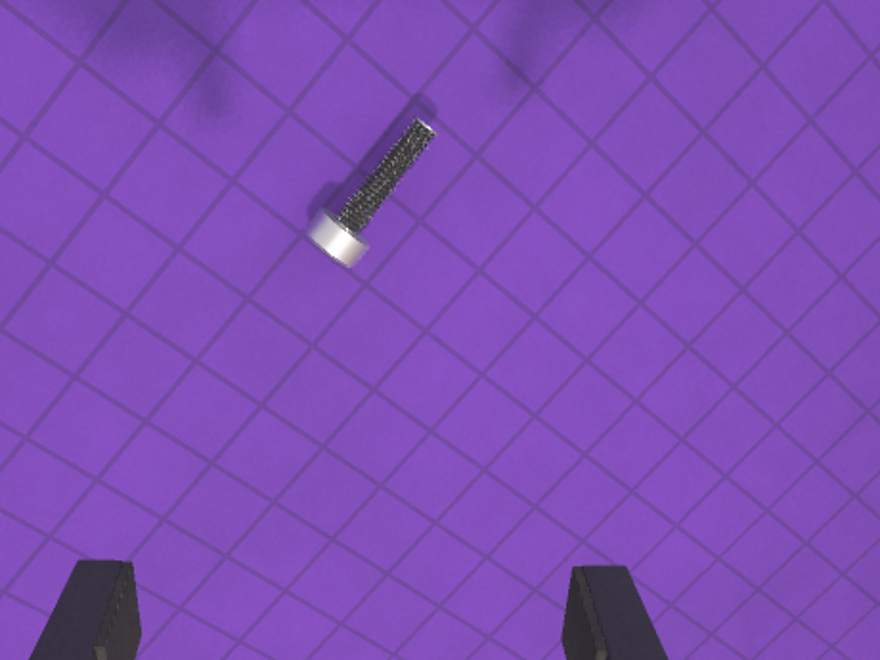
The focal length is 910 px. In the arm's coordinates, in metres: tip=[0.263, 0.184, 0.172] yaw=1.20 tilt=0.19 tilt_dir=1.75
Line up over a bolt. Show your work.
Bolt: pixel (366, 201)
Going straight down, the gripper lands at: (283, 307)
Gap right in the image: about 0.019 m
Gap up in the image: about 0.030 m
Image right, in the arm's axes = (cos(yaw), sin(yaw)) = (cos(1.20), sin(1.20)) = (0.362, 0.932)
Image up, in the arm's axes = (-sin(yaw), cos(yaw)) = (-0.932, 0.362)
Move = gap right * image right + gap up * image up = 0.019 * (0.362, 0.932) + 0.030 * (-0.932, 0.362) = (-0.021, 0.029) m
Goal = tip + move = (0.263, 0.184) + (-0.021, 0.029) = (0.242, 0.213) m
Distance to move = sqrt((-0.021)^2 + 0.029^2) = 0.036 m
Lined up before the move (within 0.02 m)? 0.036 >= 0.02, so no
